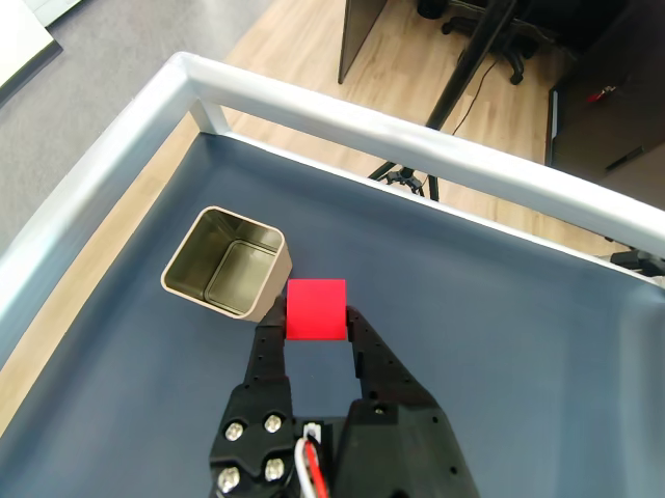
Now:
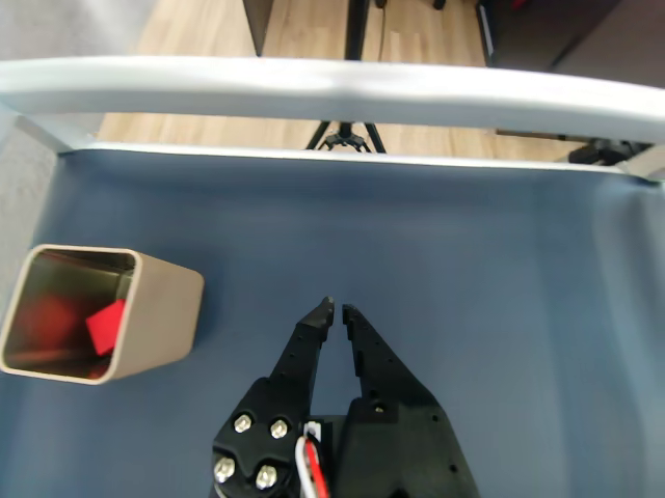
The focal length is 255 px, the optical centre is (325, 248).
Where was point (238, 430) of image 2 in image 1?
on the gripper
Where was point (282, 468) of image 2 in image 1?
on the gripper
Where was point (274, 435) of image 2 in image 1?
on the gripper
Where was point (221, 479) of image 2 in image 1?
on the gripper
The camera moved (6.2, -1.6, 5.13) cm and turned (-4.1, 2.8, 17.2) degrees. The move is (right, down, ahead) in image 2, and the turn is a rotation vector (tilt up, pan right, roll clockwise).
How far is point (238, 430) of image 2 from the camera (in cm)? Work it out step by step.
Match in image 1: it moves with the camera, so can't triangulate
Estimated depth ≈ 7.5 cm
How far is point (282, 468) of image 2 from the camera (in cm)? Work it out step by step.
Match in image 1: it moves with the camera, so can't triangulate
Estimated depth ≈ 6.8 cm
